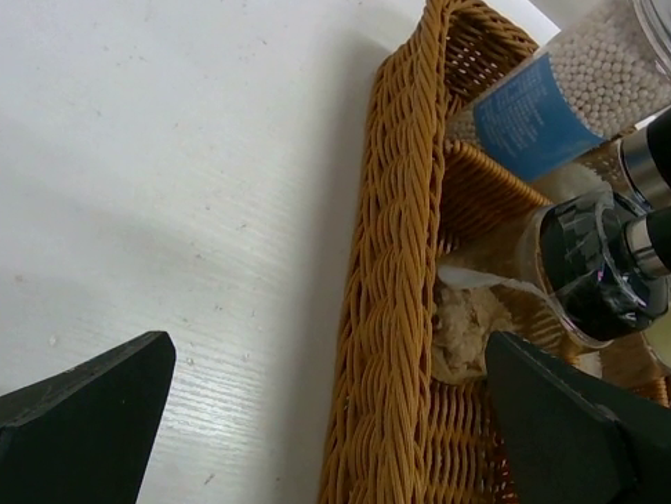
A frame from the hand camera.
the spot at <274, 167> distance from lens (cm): 27.3
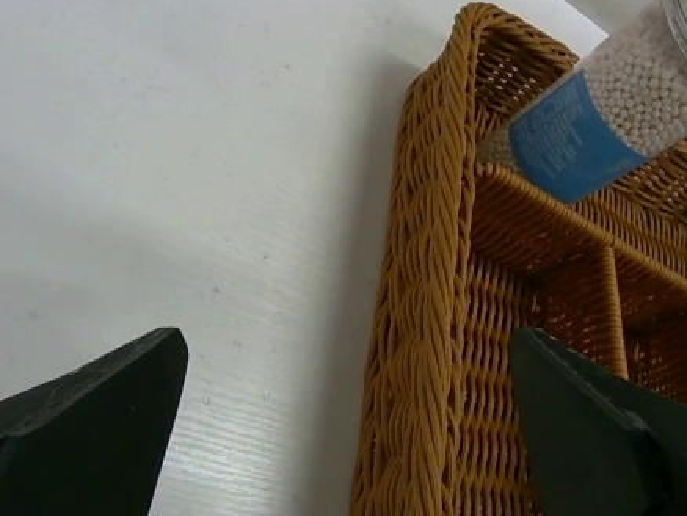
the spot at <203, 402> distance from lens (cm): 23.0
